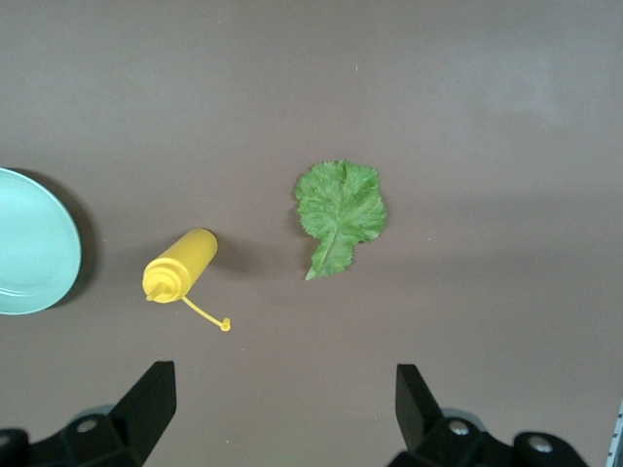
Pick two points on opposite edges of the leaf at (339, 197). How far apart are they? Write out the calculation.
True span ~ 14.1 cm
Edge pixels: (335, 161), (348, 264)
Apparent span = sqrt((348 - 335)**2 + (264 - 161)**2) = 104 px
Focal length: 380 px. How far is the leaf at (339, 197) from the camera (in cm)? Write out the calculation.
Distance from the camera = focal length * true span / apparent span = 380 * 14.1 / 104 = 51.5 cm
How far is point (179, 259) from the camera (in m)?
0.390
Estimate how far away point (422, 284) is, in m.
0.541
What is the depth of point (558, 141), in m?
0.494
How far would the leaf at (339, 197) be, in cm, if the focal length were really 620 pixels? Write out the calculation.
Distance from the camera = focal length * true span / apparent span = 620 * 14.1 / 104 = 84.1 cm
